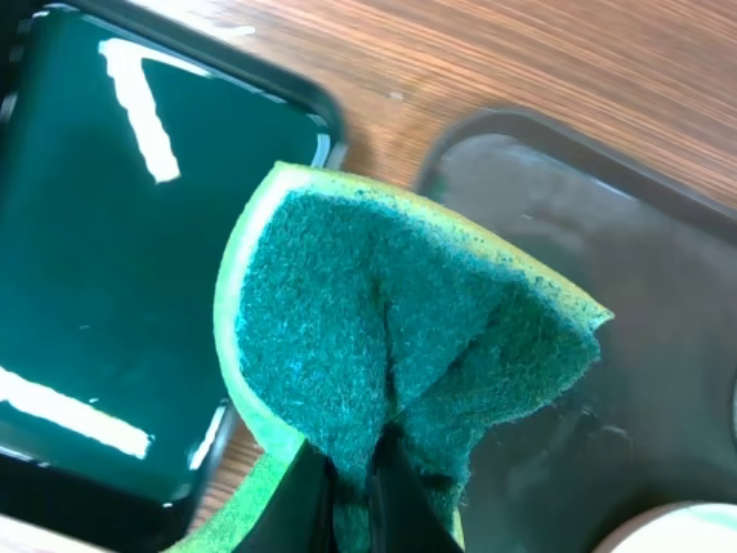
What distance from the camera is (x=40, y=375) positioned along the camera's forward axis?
0.284m

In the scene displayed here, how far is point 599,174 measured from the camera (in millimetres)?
290

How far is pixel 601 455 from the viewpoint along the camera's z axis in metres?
0.321

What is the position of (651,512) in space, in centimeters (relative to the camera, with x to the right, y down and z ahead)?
(18.4, 15.3, 32.6)

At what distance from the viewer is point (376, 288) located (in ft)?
0.318

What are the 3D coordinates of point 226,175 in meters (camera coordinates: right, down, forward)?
(-0.079, -0.056, 0.276)

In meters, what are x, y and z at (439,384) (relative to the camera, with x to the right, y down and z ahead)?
(0.014, 0.021, 0.098)

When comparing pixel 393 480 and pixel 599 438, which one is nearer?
pixel 393 480

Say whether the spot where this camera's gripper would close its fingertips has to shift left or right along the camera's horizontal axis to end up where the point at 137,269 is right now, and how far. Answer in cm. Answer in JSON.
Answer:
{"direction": "left", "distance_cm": 12.8}

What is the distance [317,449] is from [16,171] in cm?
27.6

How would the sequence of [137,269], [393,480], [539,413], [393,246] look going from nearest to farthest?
[393,480], [393,246], [137,269], [539,413]

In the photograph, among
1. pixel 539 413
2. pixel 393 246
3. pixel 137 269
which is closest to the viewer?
pixel 393 246

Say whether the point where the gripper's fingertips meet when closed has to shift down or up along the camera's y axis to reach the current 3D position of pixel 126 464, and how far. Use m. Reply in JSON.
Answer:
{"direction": "down", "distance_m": 0.081}

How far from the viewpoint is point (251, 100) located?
27.0 cm

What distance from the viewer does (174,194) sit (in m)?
0.275

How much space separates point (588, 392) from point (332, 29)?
0.863 ft

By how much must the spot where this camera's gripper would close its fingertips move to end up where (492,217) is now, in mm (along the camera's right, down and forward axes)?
(75, -68, 196)

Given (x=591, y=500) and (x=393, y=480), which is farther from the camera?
(x=591, y=500)

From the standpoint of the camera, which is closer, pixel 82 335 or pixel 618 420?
pixel 82 335

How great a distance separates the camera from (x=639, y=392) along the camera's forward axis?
31.6cm

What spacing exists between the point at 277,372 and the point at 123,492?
27.1 centimetres

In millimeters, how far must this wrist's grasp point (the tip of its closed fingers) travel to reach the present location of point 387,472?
22

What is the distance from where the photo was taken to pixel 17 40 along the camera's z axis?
252 millimetres

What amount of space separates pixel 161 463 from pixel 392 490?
277mm

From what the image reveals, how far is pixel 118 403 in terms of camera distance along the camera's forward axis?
0.291 metres

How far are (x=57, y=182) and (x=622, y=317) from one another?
338 millimetres

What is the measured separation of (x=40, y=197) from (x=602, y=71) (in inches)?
12.74
